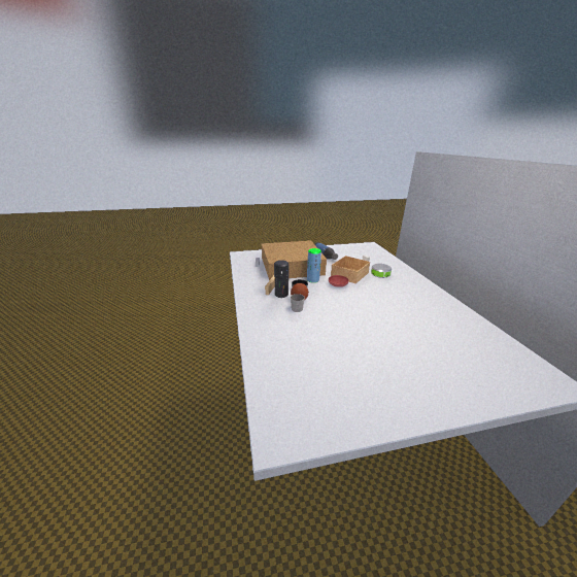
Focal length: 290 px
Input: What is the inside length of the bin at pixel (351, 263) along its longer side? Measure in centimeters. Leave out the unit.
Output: 12.8
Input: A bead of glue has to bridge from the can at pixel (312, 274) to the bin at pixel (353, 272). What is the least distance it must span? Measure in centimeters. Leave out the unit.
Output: 6.1
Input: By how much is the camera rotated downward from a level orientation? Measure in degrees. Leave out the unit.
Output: 28
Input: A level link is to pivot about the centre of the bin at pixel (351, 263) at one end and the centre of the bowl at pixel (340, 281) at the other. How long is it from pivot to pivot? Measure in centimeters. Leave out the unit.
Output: 11.9
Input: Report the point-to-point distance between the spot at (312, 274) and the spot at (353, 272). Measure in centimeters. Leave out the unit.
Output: 16.7
